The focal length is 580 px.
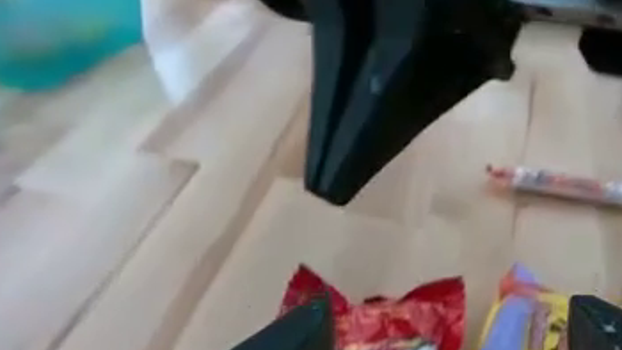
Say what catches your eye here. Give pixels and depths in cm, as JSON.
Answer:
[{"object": "thin pinkish stick", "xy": [566, 187], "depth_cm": 29.6}]

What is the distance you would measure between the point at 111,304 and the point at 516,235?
0.624 feet

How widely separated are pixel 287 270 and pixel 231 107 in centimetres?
15.2

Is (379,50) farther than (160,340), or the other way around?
(160,340)

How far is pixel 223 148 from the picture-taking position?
0.350 meters

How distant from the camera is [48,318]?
25.3 centimetres

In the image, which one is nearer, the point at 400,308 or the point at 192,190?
the point at 400,308

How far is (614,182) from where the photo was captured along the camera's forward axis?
0.308m

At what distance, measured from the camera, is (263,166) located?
33.4 centimetres

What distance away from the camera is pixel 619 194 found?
288 mm

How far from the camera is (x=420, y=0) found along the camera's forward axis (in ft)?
0.573

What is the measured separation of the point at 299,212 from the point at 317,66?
0.117m

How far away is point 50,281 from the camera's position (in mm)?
270

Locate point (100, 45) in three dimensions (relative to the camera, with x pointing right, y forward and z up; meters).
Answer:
(-0.144, 0.437, 0.090)

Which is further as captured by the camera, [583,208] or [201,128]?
[201,128]

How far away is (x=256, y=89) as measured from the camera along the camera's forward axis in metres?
0.405

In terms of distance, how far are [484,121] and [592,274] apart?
139mm

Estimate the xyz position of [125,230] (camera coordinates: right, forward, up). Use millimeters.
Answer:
(-89, 296, -27)
